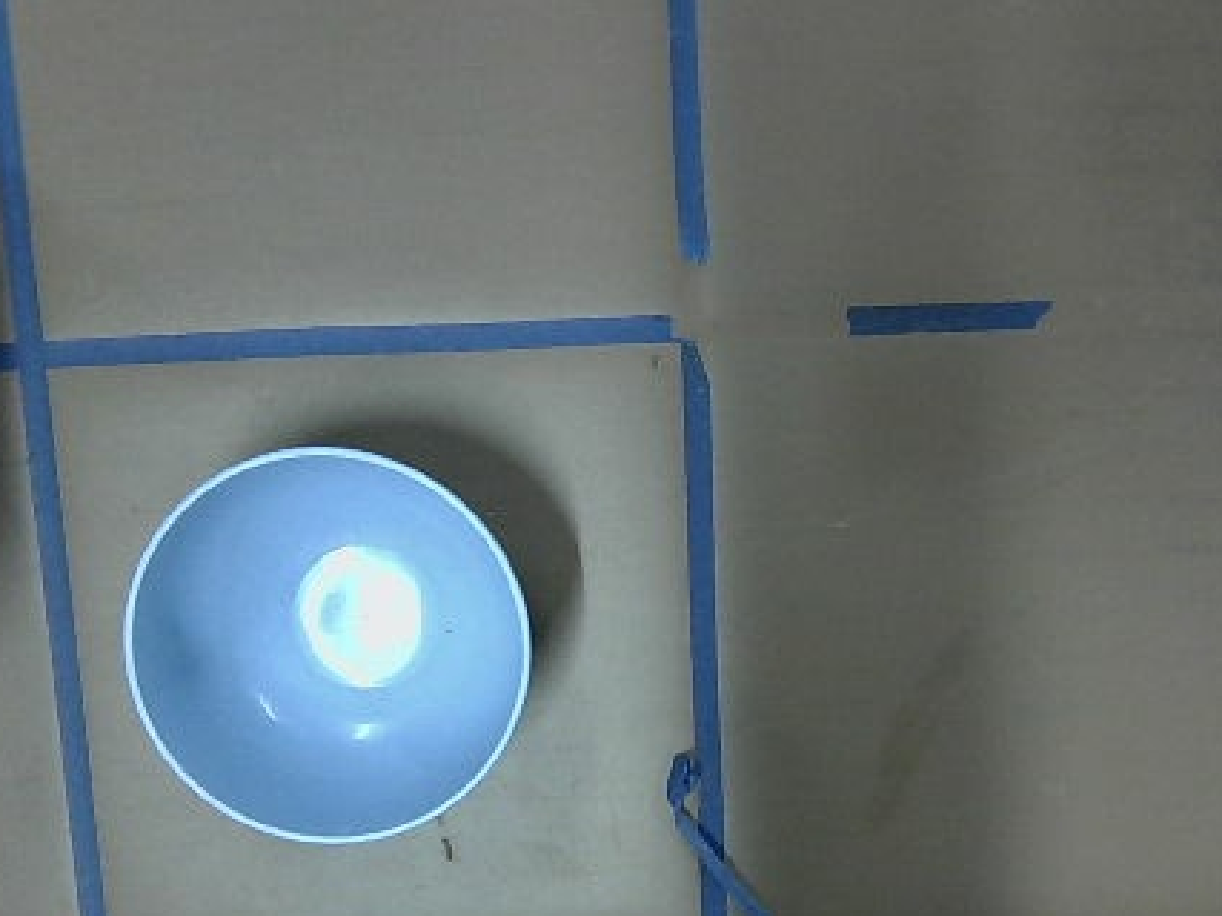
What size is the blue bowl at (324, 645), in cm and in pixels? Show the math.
True size ≈ 13.9 cm
Edges: (183, 500), (470, 788)
Size in the image = √((470 - 183)² + (788 - 500)²) = 407 px
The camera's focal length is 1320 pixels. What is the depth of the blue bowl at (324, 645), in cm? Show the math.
Depth = focal length × true size / size in the image = 1320 × 13.9 / 407 = 45.1 cm
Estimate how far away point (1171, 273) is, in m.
0.479
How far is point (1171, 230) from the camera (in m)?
0.477
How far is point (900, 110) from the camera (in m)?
0.469
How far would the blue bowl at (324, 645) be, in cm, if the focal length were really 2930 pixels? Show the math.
Depth = focal length × true size / size in the image = 2930 × 13.9 / 407 = 100.1 cm
